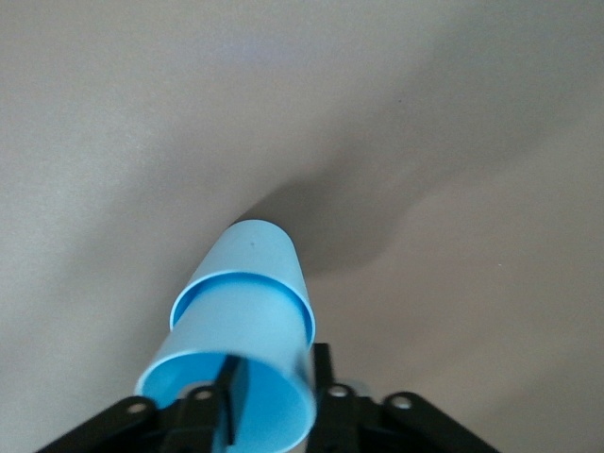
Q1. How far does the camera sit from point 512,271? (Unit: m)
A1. 0.280 metres

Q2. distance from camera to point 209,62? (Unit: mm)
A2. 209 millimetres

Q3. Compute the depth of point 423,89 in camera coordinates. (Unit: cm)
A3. 21.9 centimetres

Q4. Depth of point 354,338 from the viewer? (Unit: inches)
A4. 11.9 inches

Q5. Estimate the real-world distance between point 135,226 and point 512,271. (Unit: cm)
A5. 27.9 centimetres

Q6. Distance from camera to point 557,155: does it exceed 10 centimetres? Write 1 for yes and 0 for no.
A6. 1

